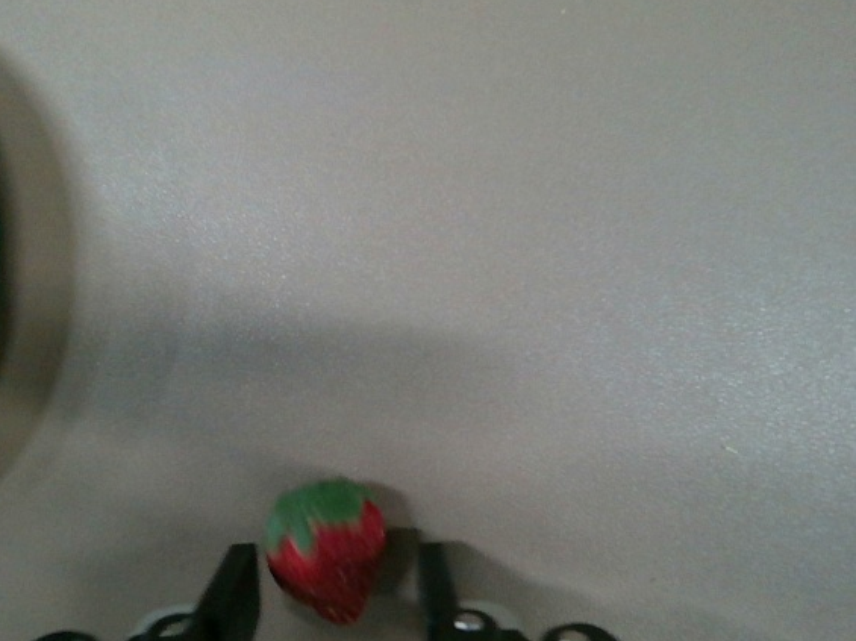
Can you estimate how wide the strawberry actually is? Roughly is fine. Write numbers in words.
three centimetres
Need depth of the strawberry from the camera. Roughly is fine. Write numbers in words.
fourteen centimetres
